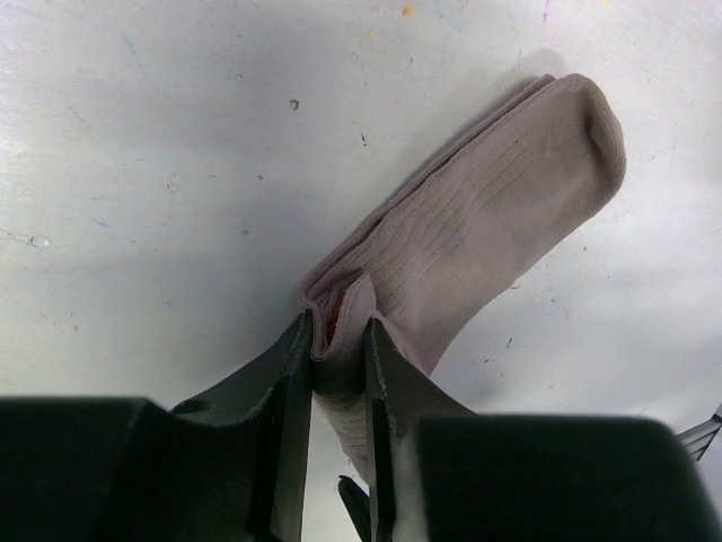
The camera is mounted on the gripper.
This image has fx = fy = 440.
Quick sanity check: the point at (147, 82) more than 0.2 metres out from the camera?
No

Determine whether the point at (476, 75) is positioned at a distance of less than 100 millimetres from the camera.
No

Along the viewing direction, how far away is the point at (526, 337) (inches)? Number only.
9.4

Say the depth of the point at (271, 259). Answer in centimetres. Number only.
14.3

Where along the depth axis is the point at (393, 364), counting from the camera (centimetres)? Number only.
10.1

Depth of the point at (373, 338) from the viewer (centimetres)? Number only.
12.0

